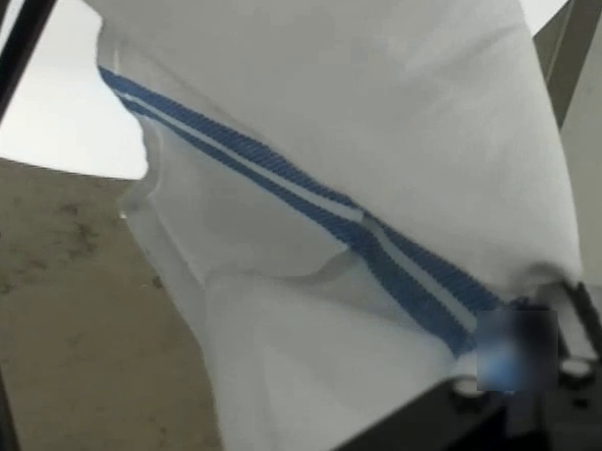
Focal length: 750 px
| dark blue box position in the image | Not in this picture. |
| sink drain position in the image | No sink drain in view. |
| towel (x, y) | (312,17) |
